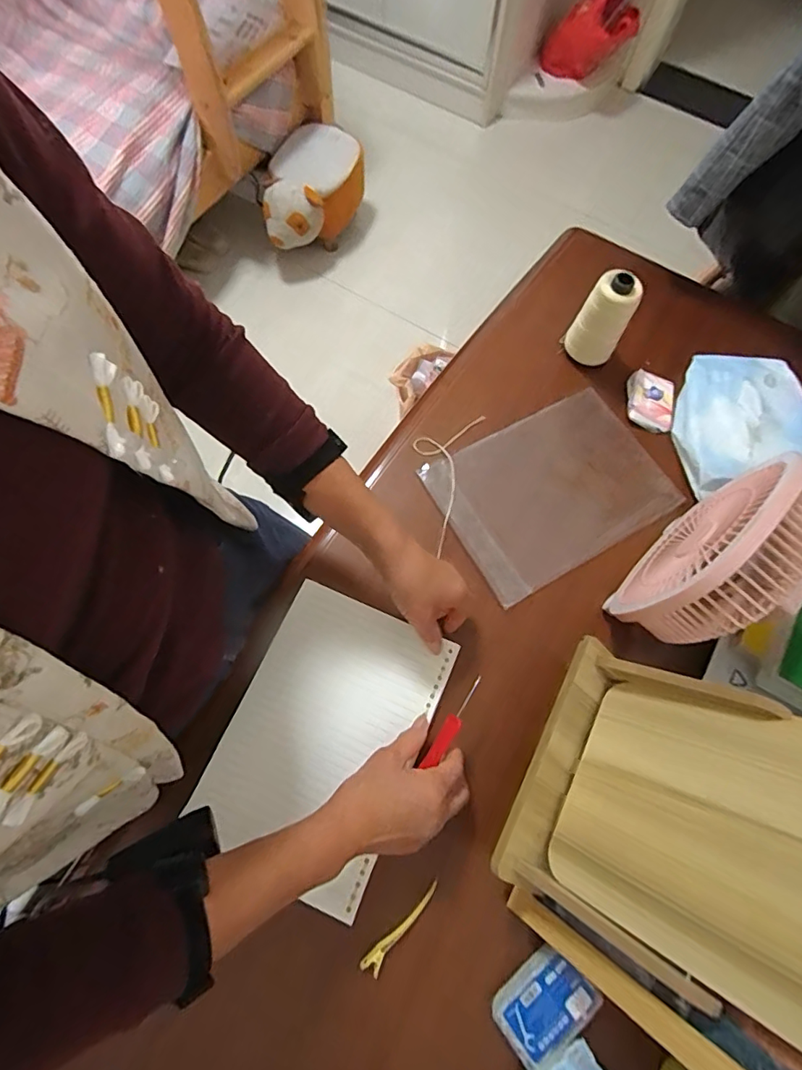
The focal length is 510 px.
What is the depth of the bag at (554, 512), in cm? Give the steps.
Endpoints: (463, 549), (642, 445)
Real span ~ 23.9 cm
Apparent span = sqrt((642 - 463)**2 + (549 - 445)**2) = 207 px
Distance = focal length * real span / apparent span = 510 * 23.9 / 207 = 58.9 cm
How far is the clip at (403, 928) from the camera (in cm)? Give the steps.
Endpoints: (436, 880), (370, 974)
Real span ~ 9.8 cm
Apparent span = sqrt((436 - 370)**2 + (974 - 880)**2) = 115 px
Distance = focal length * real span / apparent span = 510 * 9.8 / 115 = 43.5 cm
